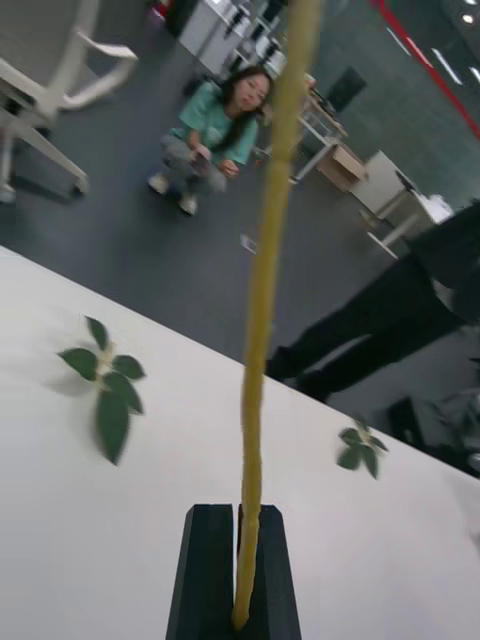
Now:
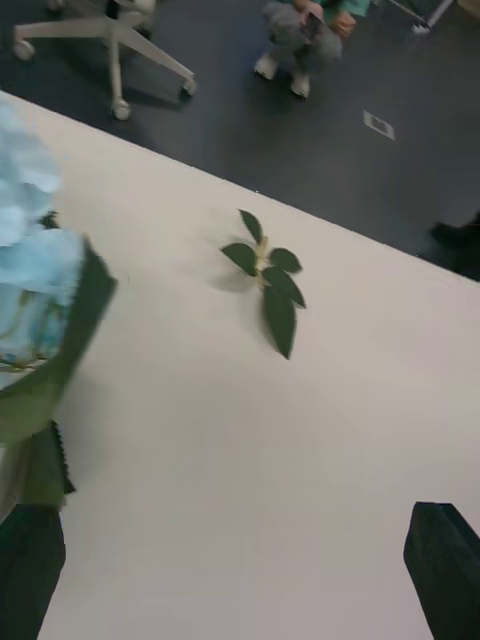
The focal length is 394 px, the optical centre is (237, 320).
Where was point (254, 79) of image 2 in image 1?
[148, 191]
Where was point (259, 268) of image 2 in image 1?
[101, 373]
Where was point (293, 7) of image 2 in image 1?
[186, 145]
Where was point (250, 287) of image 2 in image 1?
[88, 391]
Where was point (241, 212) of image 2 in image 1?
[89, 319]
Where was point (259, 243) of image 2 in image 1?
[103, 349]
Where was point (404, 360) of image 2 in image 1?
[233, 467]
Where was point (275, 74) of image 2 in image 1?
[167, 191]
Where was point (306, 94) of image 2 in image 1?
[193, 211]
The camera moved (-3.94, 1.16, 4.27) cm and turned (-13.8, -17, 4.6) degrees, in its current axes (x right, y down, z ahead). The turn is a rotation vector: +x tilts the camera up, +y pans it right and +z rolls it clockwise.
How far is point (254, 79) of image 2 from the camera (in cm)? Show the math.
Match in image 1: (148, 191)
Lens distortion: small
Without the rotation = (148, 191) rotated by (13.8, 17, -4.6) degrees = (249, 83)
Shift in x = 249 − 254 = -5 px, too small to triangulate
Estimated depth ≈ 194.9 cm
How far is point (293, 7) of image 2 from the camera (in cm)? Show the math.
Match in image 1: (186, 145)
Lens distortion: too large to triangulate
Estimated depth ≈ 172.4 cm
